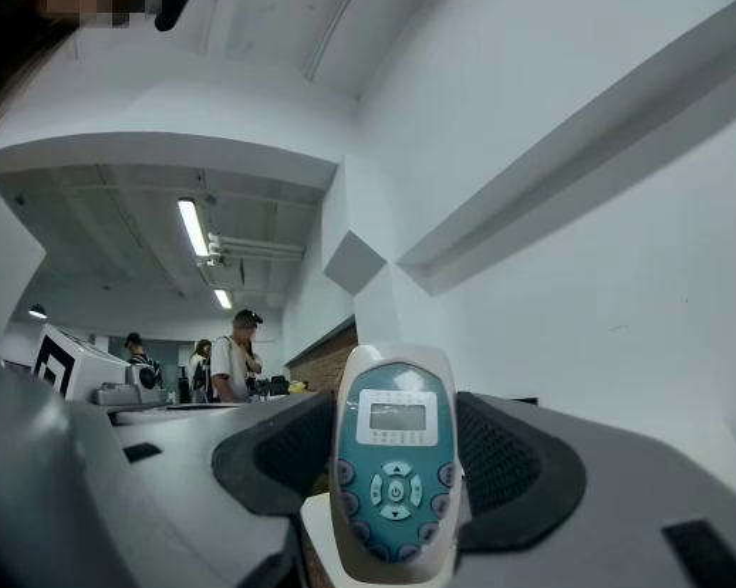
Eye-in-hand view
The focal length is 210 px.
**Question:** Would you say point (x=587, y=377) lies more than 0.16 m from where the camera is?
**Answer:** yes

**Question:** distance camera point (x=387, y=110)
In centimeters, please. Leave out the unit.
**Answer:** 100.6

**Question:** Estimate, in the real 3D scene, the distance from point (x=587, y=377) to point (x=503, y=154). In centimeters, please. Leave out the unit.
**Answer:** 60.7

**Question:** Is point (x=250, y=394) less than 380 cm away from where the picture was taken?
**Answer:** yes

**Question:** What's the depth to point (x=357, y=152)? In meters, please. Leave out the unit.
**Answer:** 1.197

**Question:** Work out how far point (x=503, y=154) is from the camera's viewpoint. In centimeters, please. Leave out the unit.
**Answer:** 41.9

